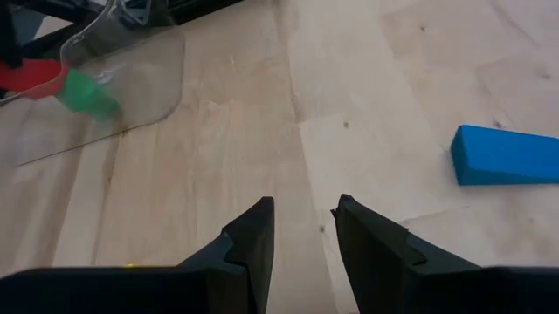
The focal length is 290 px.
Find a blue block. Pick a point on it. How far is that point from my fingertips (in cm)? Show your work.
Where the fingertips would meet: at (309, 206), depth: about 10.9 cm
Blue block: at (506, 157), depth: about 16.1 cm
Ahead = object depth - fingertip depth = 16.1 - 10.9 = 5.2 cm
Right of the fingertips: about 11.8 cm
Down from the fingertips: about -1.9 cm
Distance = sqrt(ahead^2 + right^2 + down^2) = sqrt(5.2^2 + 11.8^2 + (-1.9)^2) = 13.0 cm
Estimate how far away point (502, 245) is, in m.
0.16
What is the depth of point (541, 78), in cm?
19.7
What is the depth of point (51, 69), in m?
0.24
